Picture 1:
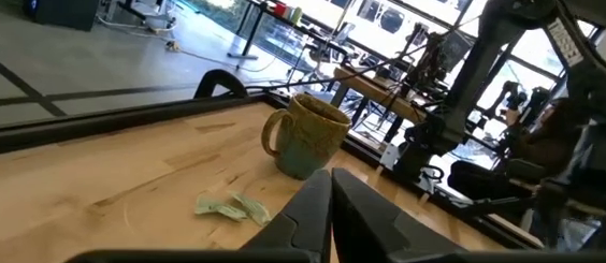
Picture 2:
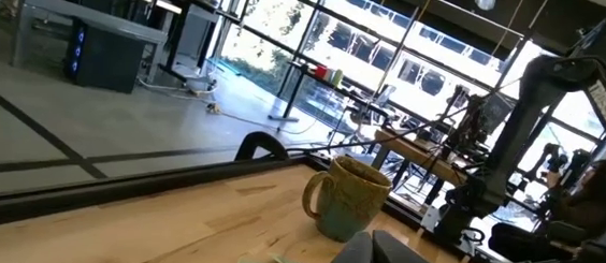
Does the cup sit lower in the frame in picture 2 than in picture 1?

yes

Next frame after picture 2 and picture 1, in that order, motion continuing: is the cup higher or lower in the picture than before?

higher

